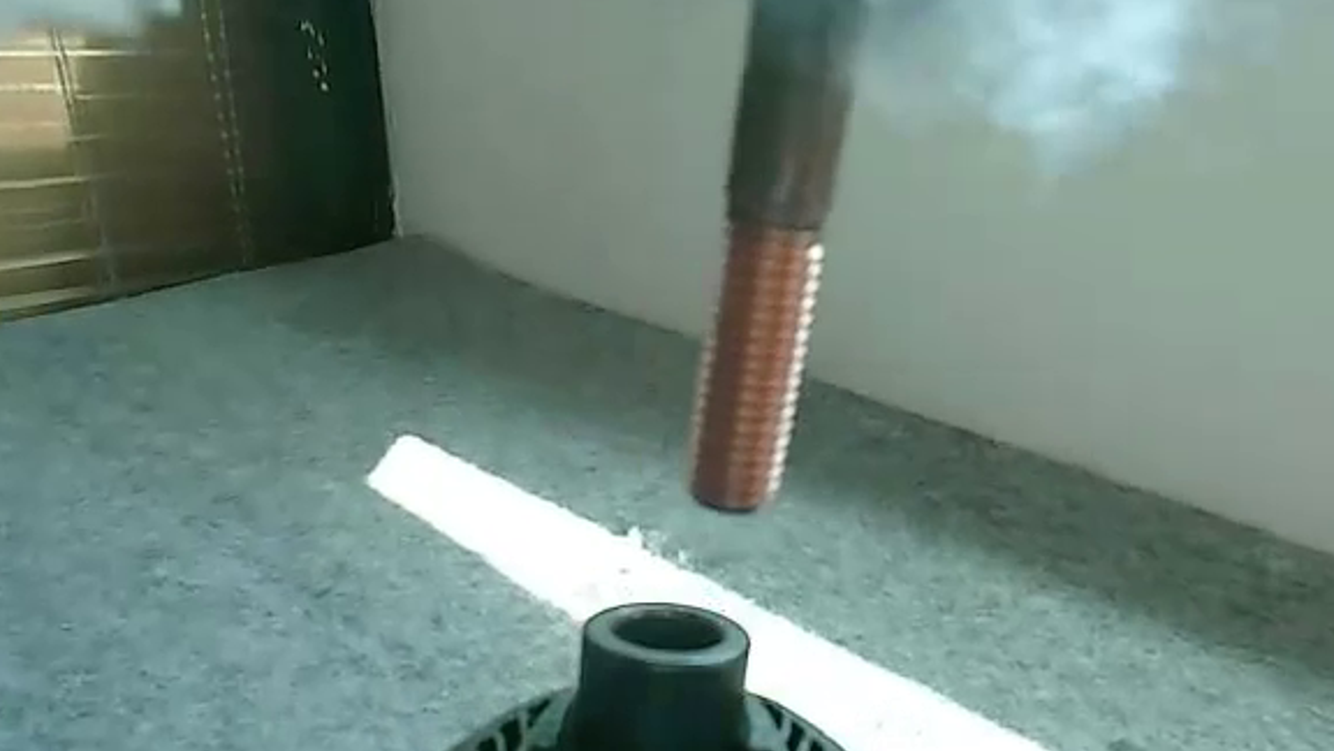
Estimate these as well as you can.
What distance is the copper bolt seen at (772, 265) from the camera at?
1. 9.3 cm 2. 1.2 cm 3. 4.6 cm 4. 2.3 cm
1.

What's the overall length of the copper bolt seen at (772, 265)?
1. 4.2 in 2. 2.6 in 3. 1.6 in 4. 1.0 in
4.

